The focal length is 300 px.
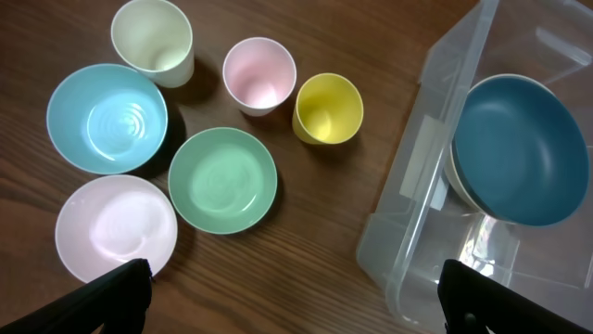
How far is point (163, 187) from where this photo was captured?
36.6 centimetres

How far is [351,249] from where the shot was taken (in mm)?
403

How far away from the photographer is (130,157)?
1.172ft

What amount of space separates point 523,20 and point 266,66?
31.4 cm

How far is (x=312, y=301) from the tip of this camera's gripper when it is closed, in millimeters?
326

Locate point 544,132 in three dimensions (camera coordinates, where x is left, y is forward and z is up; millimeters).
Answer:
(-351, 421, 51)

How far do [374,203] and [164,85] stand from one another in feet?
1.019

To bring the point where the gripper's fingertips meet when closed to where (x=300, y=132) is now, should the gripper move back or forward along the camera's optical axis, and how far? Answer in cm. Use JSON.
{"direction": "forward", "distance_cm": 25.9}

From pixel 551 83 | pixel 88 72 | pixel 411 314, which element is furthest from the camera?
pixel 551 83

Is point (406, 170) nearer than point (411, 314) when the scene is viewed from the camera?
No

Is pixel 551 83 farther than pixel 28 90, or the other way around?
pixel 551 83

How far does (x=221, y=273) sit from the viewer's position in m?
0.372

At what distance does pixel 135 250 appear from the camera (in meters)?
0.355

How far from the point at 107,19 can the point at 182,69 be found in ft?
0.477

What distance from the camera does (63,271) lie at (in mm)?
342

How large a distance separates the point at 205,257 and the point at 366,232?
0.689 feet

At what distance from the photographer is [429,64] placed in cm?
42.1

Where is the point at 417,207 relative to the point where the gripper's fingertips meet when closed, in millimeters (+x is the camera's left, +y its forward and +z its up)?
(-116, 190, -4)

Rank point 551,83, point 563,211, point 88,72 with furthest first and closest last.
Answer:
1. point 551,83
2. point 563,211
3. point 88,72

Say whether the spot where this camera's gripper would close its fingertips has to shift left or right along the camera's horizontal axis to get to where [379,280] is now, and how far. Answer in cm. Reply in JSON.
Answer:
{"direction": "right", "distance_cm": 8.6}

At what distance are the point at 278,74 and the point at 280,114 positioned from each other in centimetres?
5.5

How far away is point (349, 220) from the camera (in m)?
0.406

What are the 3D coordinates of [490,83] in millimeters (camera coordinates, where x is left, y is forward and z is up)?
(-245, 376, 106)

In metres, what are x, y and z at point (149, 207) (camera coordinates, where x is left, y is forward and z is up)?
(0.176, 0.359, -0.047)

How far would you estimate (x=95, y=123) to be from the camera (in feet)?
1.161

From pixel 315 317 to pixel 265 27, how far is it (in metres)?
0.389

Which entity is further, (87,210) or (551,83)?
(551,83)
